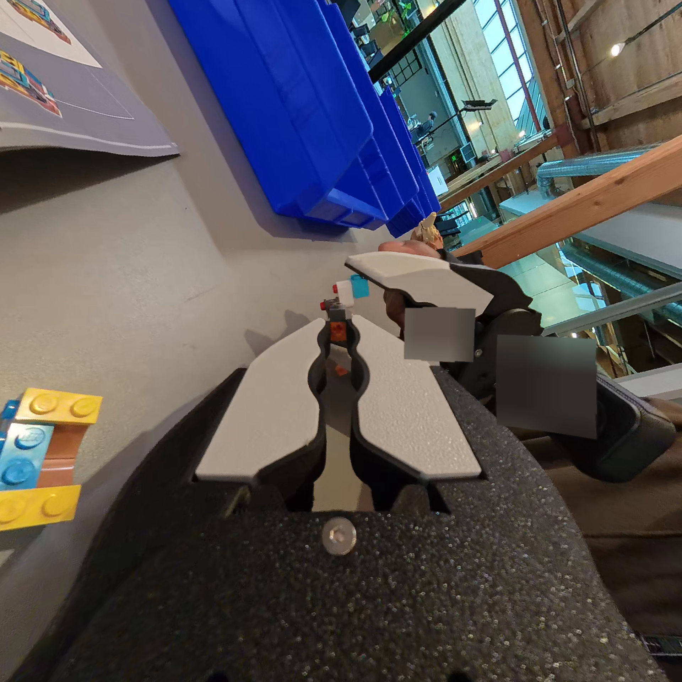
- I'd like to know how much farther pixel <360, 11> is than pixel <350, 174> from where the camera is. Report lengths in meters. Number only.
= 4.355
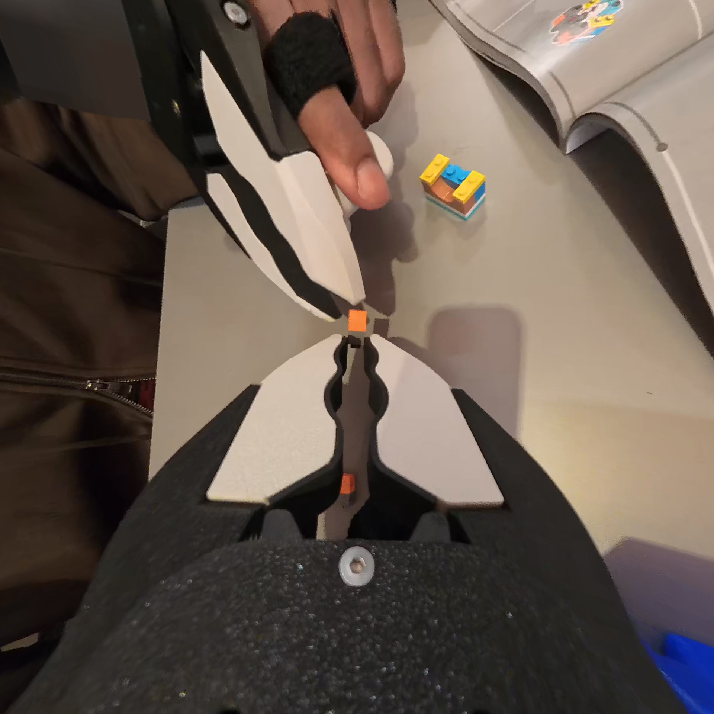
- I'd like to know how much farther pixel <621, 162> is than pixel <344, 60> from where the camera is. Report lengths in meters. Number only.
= 0.049
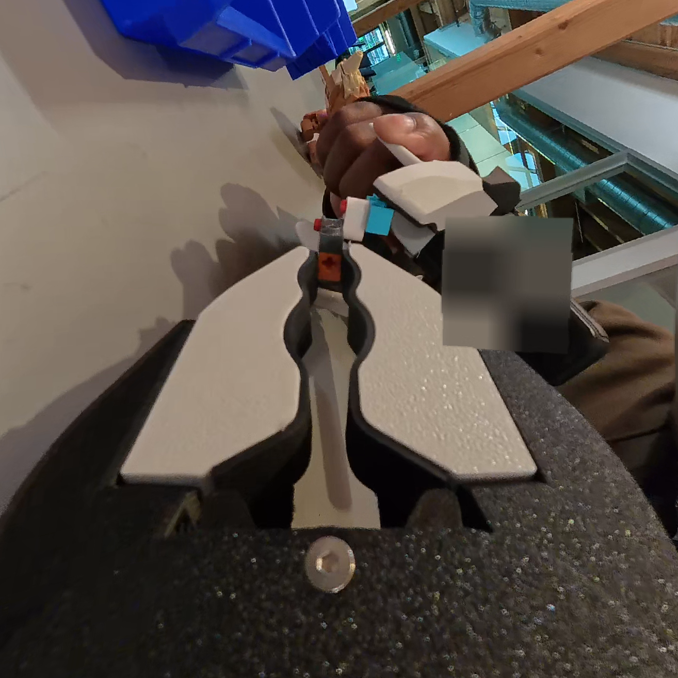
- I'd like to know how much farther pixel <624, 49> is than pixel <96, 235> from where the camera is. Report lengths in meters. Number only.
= 3.447
